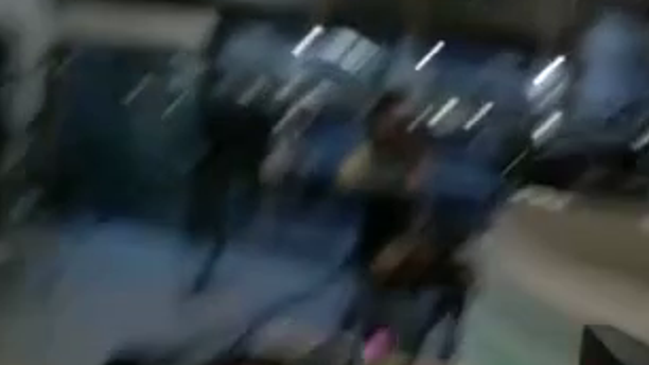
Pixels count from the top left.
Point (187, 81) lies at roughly 13.8 ft from the camera.
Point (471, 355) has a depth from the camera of 1.1 ft.
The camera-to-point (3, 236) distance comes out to 14.6 ft.
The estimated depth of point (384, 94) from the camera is 12.6 ft.
